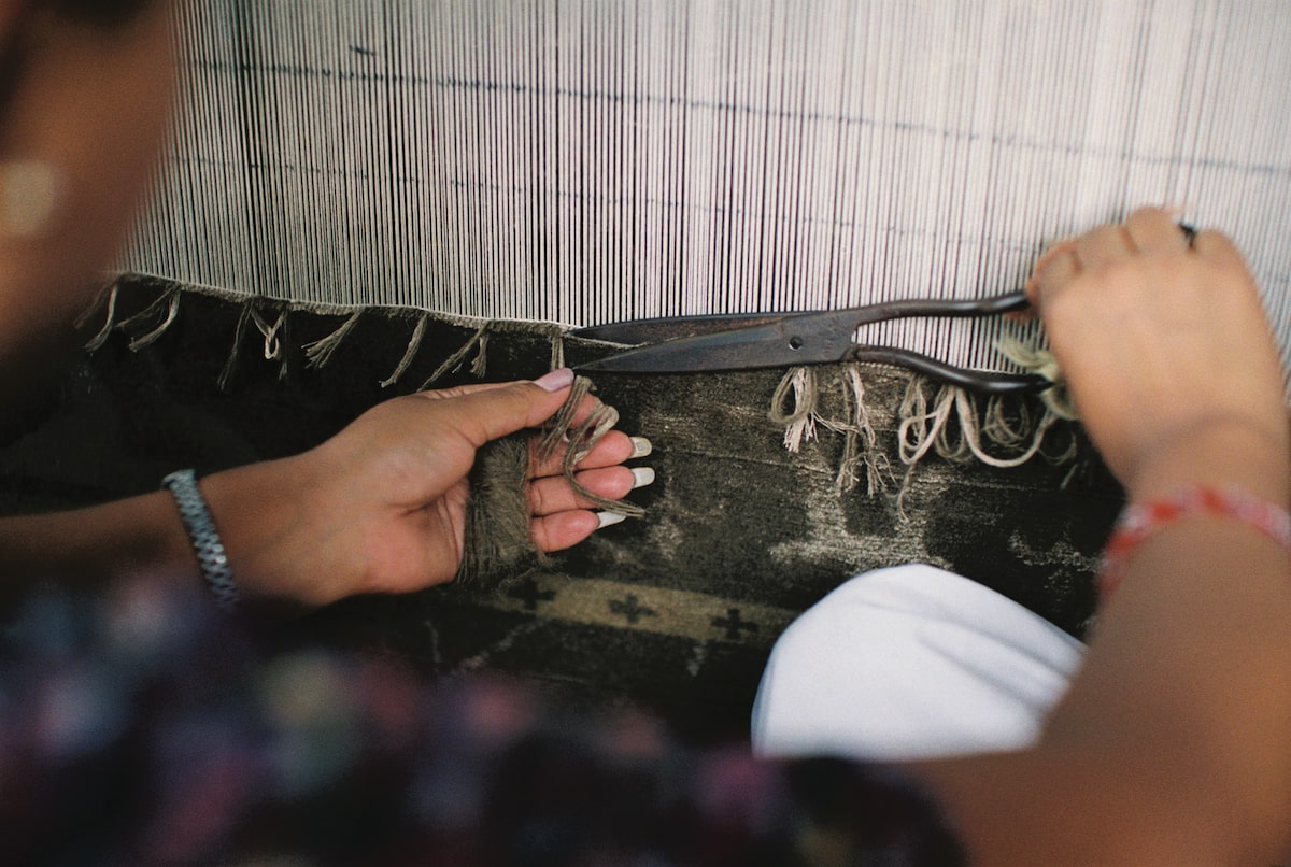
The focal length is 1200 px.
I'm about to grab the scissor blade seen at x=734, y=349. How wide is it in cm? Digits only.
1.6
Estimate how far from the lens the scissor handle seen at x=951, y=370 is. (Unit: cm) Digits only.
47.4
What is the real-world size of the scissor blade seen at x=734, y=349 at its longest in cm? Digits only.
10.9
